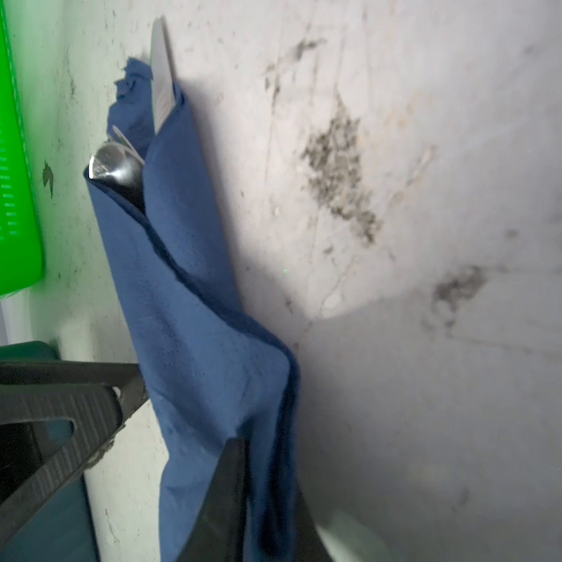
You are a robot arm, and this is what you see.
**Question:** the utensils located at 119,165 less than 13 centimeters from the end effector fingertips
**Answer:** yes

